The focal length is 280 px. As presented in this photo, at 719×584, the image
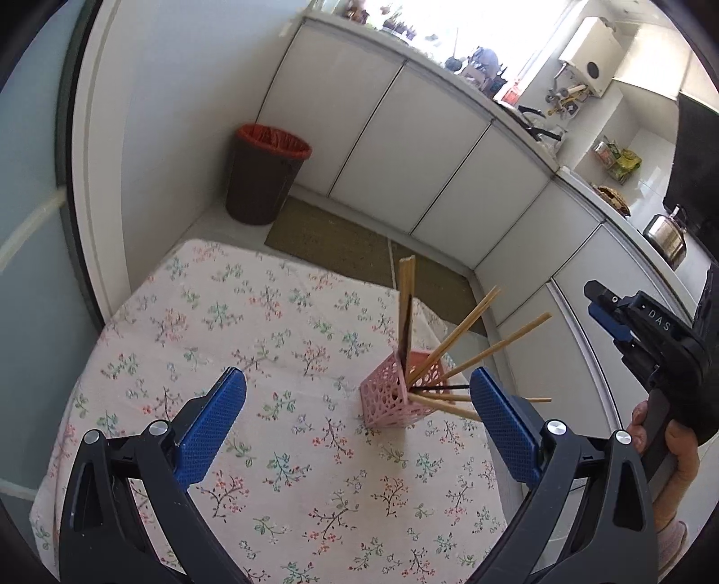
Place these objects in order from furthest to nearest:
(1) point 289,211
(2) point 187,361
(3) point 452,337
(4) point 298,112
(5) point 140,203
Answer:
(1) point 289,211 → (4) point 298,112 → (5) point 140,203 → (3) point 452,337 → (2) point 187,361

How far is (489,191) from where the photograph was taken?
1038 mm

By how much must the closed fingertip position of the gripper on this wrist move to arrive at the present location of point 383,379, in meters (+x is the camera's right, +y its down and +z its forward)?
(0.030, 0.070, 0.198)

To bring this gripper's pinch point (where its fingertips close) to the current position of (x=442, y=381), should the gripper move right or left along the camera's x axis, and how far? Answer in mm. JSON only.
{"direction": "right", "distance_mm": 104}

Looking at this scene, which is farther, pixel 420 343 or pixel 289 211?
pixel 289 211

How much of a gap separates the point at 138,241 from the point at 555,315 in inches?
48.58

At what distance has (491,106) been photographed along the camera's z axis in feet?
2.551

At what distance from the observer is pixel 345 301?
46.4 cm

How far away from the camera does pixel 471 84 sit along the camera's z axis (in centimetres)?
104.7

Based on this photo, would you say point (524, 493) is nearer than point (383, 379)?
No

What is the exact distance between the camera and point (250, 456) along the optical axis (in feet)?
0.806

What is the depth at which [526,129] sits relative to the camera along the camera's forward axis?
89.4cm

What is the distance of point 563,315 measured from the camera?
0.767m

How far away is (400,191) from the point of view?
107.8 cm

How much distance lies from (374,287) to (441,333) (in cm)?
23.7

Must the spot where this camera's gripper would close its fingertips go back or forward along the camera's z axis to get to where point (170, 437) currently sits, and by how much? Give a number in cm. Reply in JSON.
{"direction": "back", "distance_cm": 7.2}

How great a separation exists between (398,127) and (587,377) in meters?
1.064

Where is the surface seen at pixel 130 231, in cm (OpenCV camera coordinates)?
(-45.8, -12.5, 40.4)

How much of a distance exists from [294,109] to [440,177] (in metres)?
0.628

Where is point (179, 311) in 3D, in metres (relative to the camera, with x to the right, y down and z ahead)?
(-0.240, 0.024, 0.315)

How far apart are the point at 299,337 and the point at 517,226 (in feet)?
3.815

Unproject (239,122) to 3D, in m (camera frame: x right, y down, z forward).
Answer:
(-0.392, -0.559, 0.719)

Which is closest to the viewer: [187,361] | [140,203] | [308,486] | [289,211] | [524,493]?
[308,486]

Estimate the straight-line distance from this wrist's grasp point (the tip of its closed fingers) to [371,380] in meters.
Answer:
0.240

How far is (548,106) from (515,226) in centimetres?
93.3

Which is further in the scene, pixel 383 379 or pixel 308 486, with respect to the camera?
pixel 383 379

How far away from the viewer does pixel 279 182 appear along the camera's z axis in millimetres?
802
